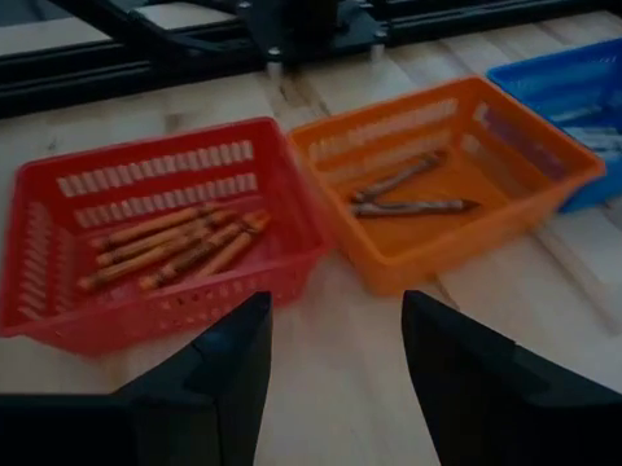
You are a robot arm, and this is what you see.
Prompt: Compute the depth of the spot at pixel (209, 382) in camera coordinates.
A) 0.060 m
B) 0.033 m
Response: A) 0.060 m

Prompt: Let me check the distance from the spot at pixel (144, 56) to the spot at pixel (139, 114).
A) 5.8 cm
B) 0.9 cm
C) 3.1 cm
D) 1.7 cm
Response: A) 5.8 cm

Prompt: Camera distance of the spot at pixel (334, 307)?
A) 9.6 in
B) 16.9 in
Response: A) 9.6 in

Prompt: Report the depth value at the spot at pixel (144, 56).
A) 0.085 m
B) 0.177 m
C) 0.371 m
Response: C) 0.371 m

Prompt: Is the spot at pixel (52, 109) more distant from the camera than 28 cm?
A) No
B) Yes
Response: B) Yes

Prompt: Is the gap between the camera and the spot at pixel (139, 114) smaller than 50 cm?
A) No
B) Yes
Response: B) Yes

